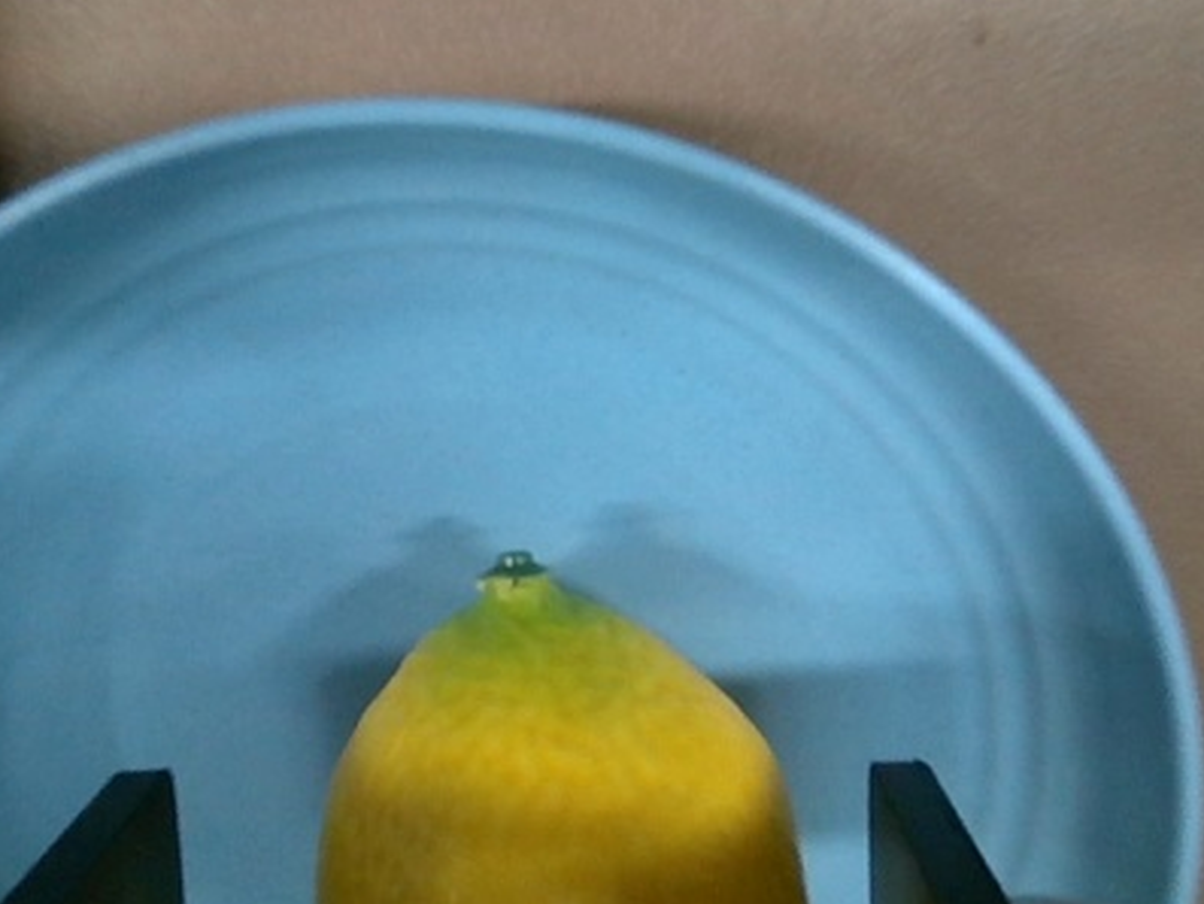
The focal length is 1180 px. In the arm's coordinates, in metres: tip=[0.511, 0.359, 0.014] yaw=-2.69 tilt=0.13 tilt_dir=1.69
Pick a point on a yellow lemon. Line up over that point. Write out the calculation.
Yellow lemon: at (562, 838)
Where the gripper would land: (527, 781)
Offset right in the picture ≈ 0.008 m
Offset up in the picture ≈ 0.018 m (measured parallel to the ground, though from here the point appears below the landing spot)
Picture right, in the arm's axes = (cos(yaw), sin(yaw)) = (cos(-2.69), sin(-2.69)) = (-0.900, -0.436)
Picture up, in the arm's axes = (-sin(yaw), cos(yaw)) = (0.436, -0.900)
Move = offset right × picture right + offset up × picture up = 0.008 × (-0.900, -0.436) + 0.018 × (0.436, -0.900) = (0.001, -0.020) m
Target = tip + move = (0.511, 0.359) + (0.001, -0.020) = (0.512, 0.339) m
Length of the move = √(0.001² + (-0.020)²) = 0.02002 m
Already lined up (within 0.02 m)? 0.02002 ≥ 0.02, so no
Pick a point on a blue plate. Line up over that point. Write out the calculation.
Blue plate: at (238, 411)
Where the gripper would land: (527, 781)
Offset right in the picture ≈ -0.038 m
Offset up in the picture ≈ 0.052 m
Picture right, in the arm's axes = (cos(yaw), sin(yaw)) = (cos(-2.69), sin(-2.69)) = (-0.900, -0.436)
Picture up, in the arm's axes = (-sin(yaw), cos(yaw)) = (0.436, -0.900)
Move = offset right × picture right + offset up × picture up = -0.038 × (-0.900, -0.436) + 0.052 × (0.436, -0.900) = (0.057, -0.030) m
Target = tip + move = (0.511, 0.359) + (0.057, -0.030) = (0.568, 0.329) m
Length of the move = √(0.057² + (-0.030)²) = 0.064 m
Already lined up (within 0.02 m)? 0.064 ≥ 0.02, so no
